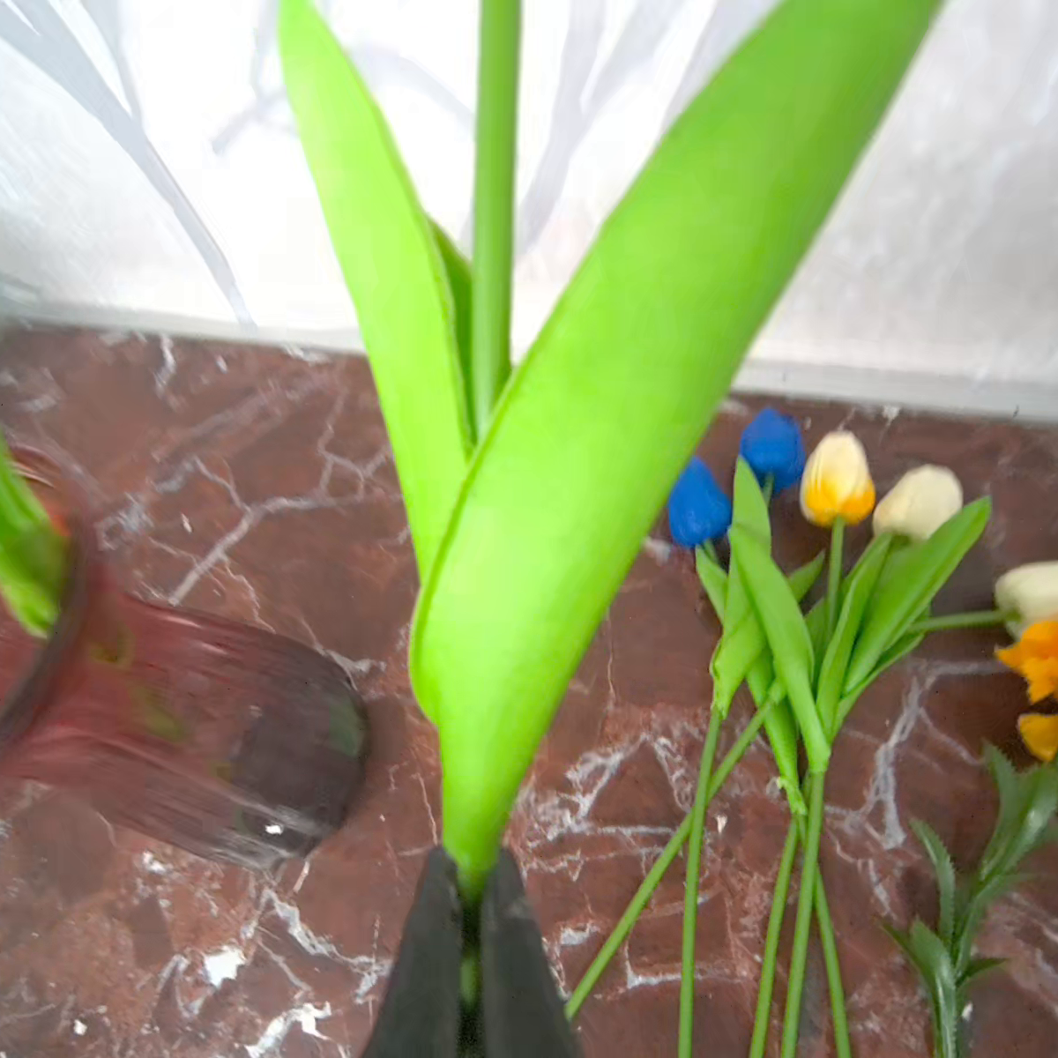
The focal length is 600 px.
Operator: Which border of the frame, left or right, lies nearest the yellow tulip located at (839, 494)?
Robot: Right
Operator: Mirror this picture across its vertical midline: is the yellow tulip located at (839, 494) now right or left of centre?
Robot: Left
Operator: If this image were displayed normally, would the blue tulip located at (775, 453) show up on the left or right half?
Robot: Right
